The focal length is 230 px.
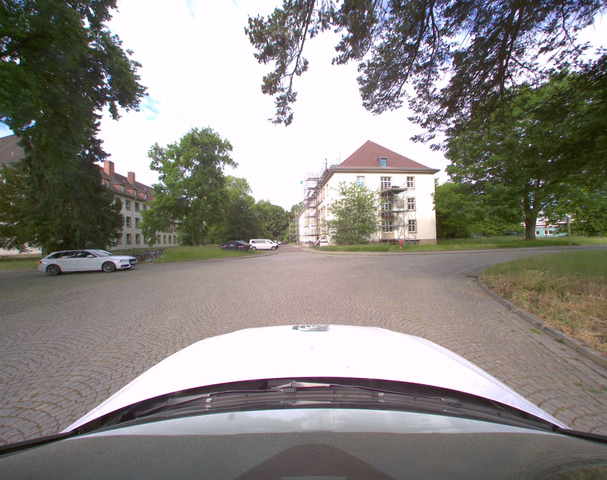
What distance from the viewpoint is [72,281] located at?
35.7ft

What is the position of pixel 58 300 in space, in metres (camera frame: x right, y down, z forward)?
(-7.64, 1.87, 6.98)

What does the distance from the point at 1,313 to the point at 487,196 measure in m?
32.6

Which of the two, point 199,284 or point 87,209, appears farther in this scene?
point 87,209

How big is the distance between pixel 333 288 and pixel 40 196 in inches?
1296

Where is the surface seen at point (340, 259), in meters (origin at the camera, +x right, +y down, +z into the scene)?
(2.51, 1.55, 17.26)

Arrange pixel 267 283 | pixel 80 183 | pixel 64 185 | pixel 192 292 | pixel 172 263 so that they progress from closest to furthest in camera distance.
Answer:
pixel 192 292, pixel 267 283, pixel 172 263, pixel 64 185, pixel 80 183

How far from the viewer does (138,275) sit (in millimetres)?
11816

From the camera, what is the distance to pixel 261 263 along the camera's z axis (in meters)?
15.7

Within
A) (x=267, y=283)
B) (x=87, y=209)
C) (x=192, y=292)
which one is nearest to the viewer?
(x=192, y=292)

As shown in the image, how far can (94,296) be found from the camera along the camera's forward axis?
293 inches

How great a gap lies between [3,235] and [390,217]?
4371 centimetres

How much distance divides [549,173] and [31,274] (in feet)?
83.8

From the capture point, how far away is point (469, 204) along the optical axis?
25.5m

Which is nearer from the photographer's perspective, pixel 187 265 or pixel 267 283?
pixel 267 283

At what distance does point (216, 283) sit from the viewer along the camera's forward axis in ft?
28.4

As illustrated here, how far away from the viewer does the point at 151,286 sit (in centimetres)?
856

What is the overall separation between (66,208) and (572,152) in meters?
38.4

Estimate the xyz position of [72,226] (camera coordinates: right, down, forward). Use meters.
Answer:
(-22.56, -1.20, 21.78)

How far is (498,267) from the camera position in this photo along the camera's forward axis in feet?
28.9

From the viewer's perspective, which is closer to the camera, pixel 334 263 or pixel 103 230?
pixel 334 263

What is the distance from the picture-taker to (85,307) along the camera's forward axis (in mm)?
5956

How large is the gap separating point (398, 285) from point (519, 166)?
4.30m
